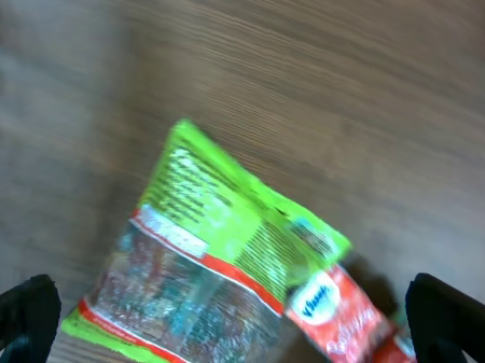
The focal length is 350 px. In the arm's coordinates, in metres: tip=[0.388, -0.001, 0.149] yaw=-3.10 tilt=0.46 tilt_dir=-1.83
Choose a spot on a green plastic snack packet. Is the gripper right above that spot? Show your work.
Green plastic snack packet: pixel (223, 243)
Going straight down, the gripper lands at: (203, 220)
Gap right in the picture ≈ 0.012 m
Gap up in the picture ≈ -0.015 m
Picture right, in the arm's axes = (cos(yaw), sin(yaw)) = (cos(-3.10), sin(-3.10)) = (-0.999, -0.042)
Picture up, in the arm's axes = (-sin(yaw), cos(yaw)) = (0.042, -0.999)
Move = gap right × picture right + gap up × picture up = 0.012 × (-0.999, -0.042) + (-0.015) × (0.042, -0.999) = (-0.013, 0.014) m
New position = tip + move = (0.388, -0.001) + (-0.013, 0.014) = (0.375, 0.013) m
Length of the move = √((-0.013)² + 0.014²) = 0.019 m
Lined up (within 0.02 m)? 0.019 < 0.02, so yes
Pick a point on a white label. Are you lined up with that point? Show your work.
White label: pixel (318, 297)
Going straight down, the gripper lands at: (203, 220)
Gap right in the picture ≈ 0.081 m
Gap up in the picture ≈ -0.057 m
Picture right, in the arm's axes = (cos(yaw), sin(yaw)) = (cos(-3.10), sin(-3.10)) = (-0.999, -0.042)
Picture up, in the arm's axes = (-sin(yaw), cos(yaw)) = (0.042, -0.999)
Move = gap right × picture right + gap up × picture up = 0.081 × (-0.999, -0.042) + (-0.057) × (0.042, -0.999) = (-0.083, 0.054) m
New position = tip + move = (0.388, -0.001) + (-0.083, 0.054) = (0.305, 0.053) m
Length of the move = √((-0.083)² + 0.054²) = 0.099 m
Lined up (within 0.02 m)? 0.099 ≥ 0.02, so no
